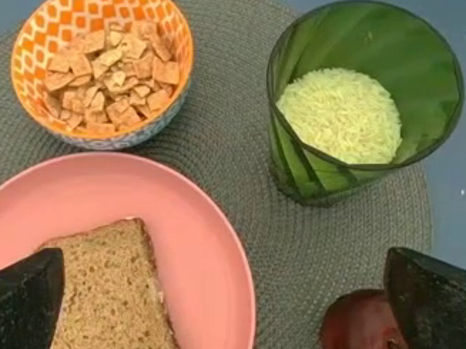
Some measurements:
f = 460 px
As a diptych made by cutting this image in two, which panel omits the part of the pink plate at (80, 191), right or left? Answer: right
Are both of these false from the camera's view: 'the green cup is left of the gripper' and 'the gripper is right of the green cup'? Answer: yes
